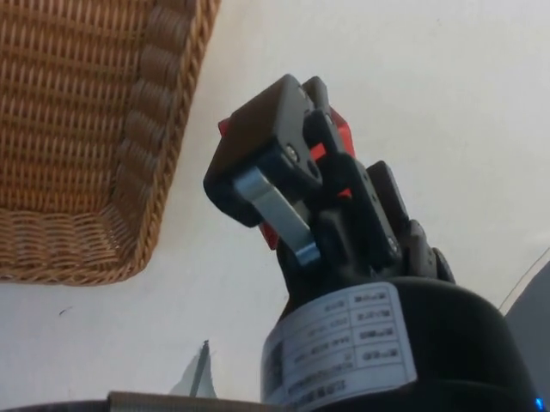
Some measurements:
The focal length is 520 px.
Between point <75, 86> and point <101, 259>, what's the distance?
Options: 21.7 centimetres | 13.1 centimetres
13.1 centimetres
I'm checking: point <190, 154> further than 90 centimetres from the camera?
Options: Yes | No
No
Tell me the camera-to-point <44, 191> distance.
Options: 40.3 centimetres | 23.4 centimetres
40.3 centimetres
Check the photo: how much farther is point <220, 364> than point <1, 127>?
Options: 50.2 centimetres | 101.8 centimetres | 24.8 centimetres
24.8 centimetres
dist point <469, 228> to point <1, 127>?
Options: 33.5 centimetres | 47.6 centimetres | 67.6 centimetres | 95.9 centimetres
47.6 centimetres
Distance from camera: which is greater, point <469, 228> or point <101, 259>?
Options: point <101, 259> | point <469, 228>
point <469, 228>
